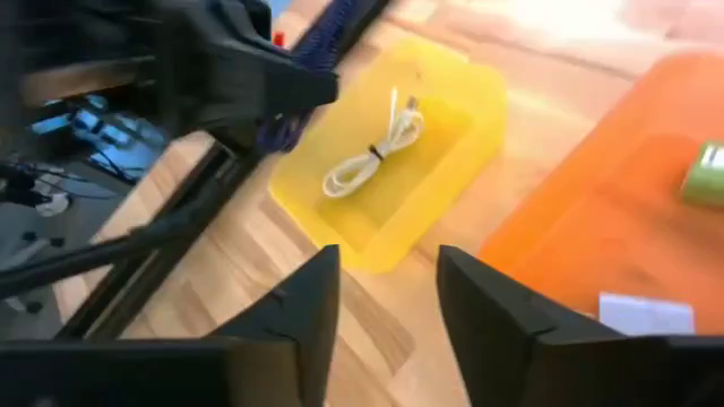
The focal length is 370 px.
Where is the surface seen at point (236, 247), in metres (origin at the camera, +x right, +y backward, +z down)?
(-0.138, -0.412, 0.048)

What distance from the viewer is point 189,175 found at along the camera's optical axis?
473 mm

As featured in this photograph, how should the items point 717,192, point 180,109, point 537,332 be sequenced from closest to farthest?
point 537,332
point 180,109
point 717,192

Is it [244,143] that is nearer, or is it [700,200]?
[700,200]

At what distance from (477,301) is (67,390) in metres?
0.069

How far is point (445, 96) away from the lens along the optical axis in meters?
0.360

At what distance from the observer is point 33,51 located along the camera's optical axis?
0.126m

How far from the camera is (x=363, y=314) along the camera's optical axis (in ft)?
1.023

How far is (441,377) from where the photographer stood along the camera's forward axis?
0.265m

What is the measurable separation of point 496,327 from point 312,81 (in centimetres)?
13.3

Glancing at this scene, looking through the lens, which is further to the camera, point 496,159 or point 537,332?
point 496,159

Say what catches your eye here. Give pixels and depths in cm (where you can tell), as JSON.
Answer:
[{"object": "white card", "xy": [645, 313], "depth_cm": 20.3}, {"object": "white cord", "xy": [379, 147]}]

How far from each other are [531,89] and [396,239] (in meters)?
0.181

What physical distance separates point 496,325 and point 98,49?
171 millimetres

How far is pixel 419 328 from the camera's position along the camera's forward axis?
28.6 cm

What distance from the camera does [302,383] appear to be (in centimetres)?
6.1

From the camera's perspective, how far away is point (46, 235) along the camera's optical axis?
2172 mm

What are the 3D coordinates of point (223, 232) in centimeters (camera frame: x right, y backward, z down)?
(-16.0, -43.1, 3.3)
